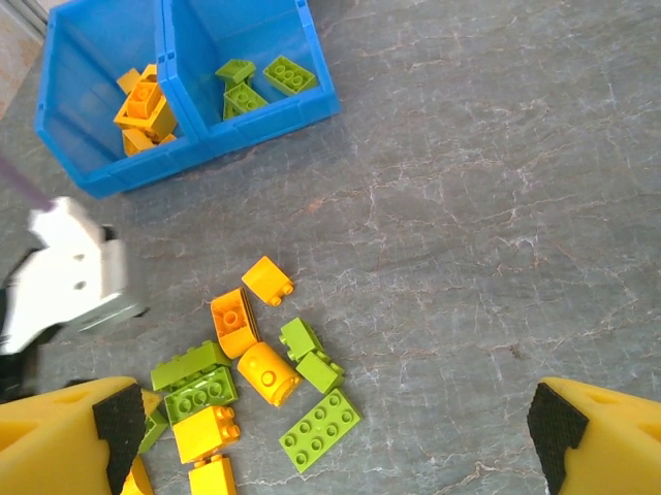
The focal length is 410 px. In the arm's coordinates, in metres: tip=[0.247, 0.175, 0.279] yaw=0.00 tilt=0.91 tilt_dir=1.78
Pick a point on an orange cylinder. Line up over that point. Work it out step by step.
Orange cylinder: pixel (264, 370)
Spot straight below the gripper: (419, 417)
Error right in the image: about -0.123 m
Error up in the image: about 0.038 m
Image right, in the arm's axes = (cos(yaw), sin(yaw)) = (cos(0.00), sin(0.00)) = (1.000, 0.000)
Image up, in the arm's axes = (-sin(yaw), cos(yaw)) = (0.000, 1.000)
Move = error right * image right + error up * image up = -0.123 * (1.000, 0.000) + 0.038 * (0.000, 1.000) = (-0.123, 0.038) m
Target = tip + move = (0.247, 0.175) + (-0.123, 0.038) = (0.124, 0.213) m
Length of the move = sqrt((-0.123)^2 + 0.038^2) = 0.129 m
Lined up before the move (within 0.02 m)? 0.129 >= 0.02, so no
